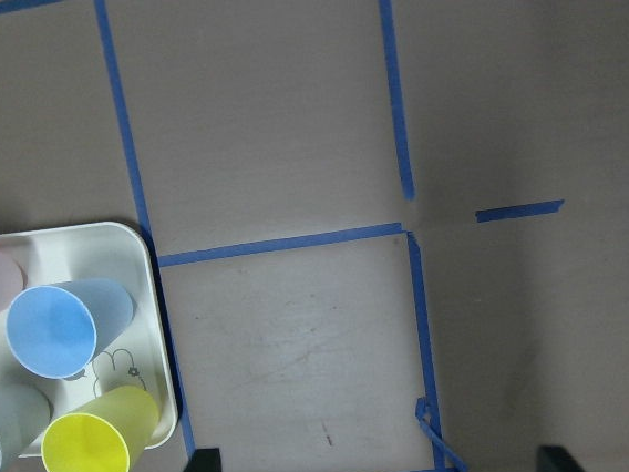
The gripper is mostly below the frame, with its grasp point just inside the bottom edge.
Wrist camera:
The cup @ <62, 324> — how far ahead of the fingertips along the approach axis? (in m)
0.295 meters along the approach axis.

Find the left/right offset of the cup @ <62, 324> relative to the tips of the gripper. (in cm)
Approximately 26.1 centimeters left.

